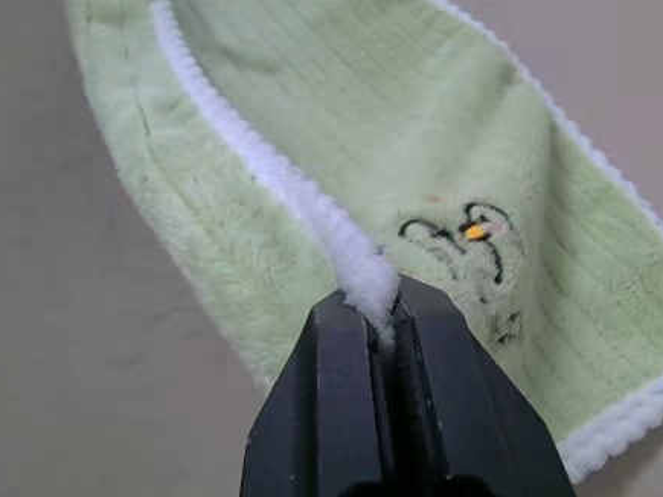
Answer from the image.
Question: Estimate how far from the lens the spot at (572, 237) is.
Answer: 19.7 centimetres

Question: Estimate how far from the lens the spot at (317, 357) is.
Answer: 6.9 centimetres

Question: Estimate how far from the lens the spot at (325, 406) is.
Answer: 6.3 centimetres

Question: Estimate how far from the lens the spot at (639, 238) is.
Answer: 19.9 centimetres

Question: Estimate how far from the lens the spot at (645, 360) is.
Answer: 17.7 centimetres

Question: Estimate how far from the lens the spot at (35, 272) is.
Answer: 22.5 centimetres

